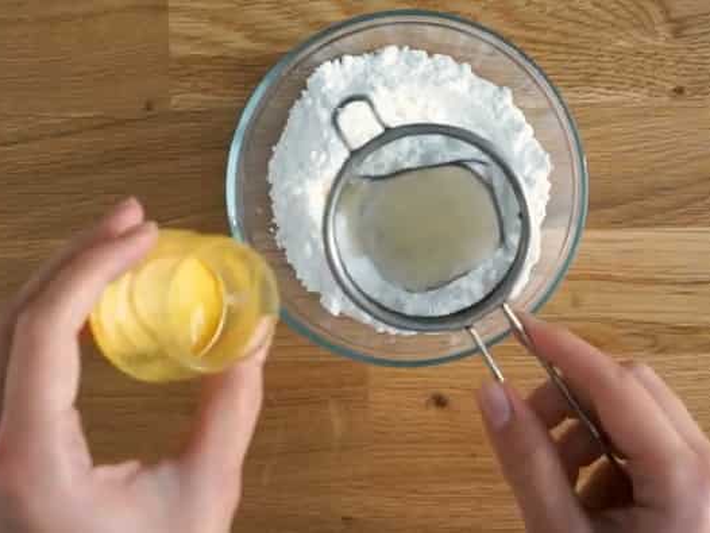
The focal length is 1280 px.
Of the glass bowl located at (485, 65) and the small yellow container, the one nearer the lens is the small yellow container.
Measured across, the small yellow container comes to 6.6 cm.
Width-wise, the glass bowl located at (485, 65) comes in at 19.0 cm.
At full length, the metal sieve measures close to 21.8 cm.
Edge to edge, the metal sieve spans 9.7 cm.
